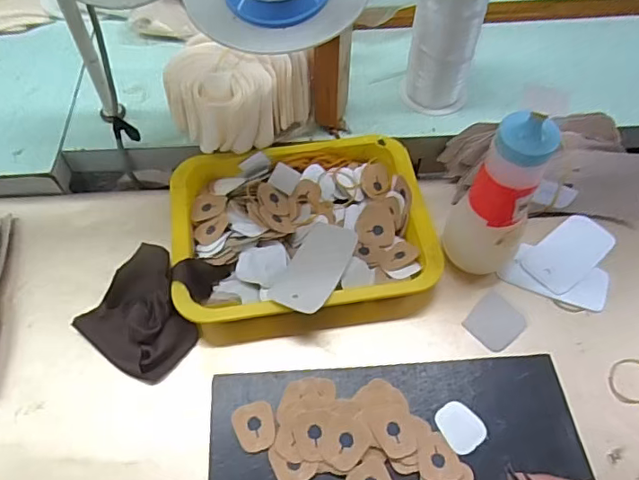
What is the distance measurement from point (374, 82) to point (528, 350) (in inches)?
13.92

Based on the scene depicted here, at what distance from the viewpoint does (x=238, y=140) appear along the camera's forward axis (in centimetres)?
54.7

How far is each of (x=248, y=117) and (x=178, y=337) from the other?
8.78 inches

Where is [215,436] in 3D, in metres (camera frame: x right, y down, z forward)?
(-0.087, 0.164, 0.441)

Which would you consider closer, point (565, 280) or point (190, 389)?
point (190, 389)

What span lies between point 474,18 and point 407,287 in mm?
282

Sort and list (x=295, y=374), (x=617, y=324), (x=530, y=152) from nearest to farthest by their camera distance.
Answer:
(x=530, y=152)
(x=295, y=374)
(x=617, y=324)

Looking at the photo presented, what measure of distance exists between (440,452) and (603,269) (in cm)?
25.8

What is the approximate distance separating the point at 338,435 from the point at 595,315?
0.280 metres

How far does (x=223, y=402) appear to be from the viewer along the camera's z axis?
453mm

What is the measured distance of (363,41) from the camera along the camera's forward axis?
683mm

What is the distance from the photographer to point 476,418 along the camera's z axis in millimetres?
444

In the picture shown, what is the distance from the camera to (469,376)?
0.467 m

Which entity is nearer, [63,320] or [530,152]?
[530,152]

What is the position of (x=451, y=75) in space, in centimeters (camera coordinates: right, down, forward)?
(14.8, -18.5, 60.1)

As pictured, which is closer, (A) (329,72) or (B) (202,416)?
(B) (202,416)

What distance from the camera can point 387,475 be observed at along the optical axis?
417 millimetres

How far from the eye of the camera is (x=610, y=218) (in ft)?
1.865

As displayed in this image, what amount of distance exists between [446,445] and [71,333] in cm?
35.3

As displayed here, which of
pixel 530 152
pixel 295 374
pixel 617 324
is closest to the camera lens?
pixel 530 152

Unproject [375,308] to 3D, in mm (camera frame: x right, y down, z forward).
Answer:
(55, 67, 522)

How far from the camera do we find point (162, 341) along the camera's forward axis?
48.9cm

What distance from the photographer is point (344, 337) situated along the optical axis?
1.662ft
